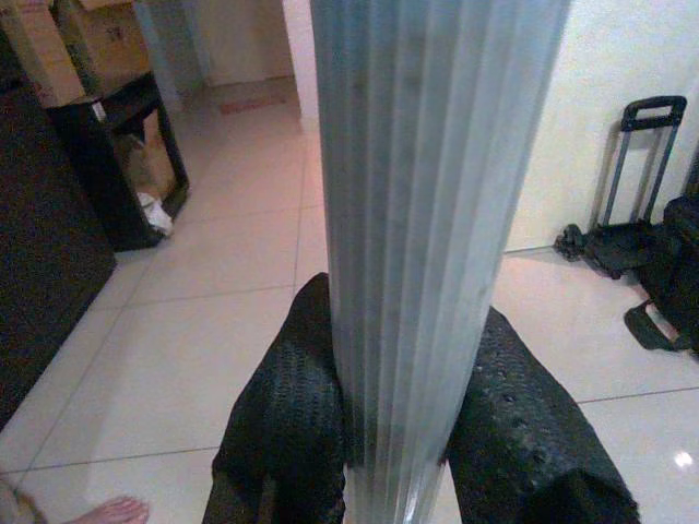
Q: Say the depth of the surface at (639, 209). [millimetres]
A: 1176 mm
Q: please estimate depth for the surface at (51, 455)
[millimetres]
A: 973 mm
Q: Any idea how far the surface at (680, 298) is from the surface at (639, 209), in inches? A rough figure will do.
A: 12 in
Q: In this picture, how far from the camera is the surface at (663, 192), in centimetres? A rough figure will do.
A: 115 cm
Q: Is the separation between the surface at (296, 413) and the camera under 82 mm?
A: Yes
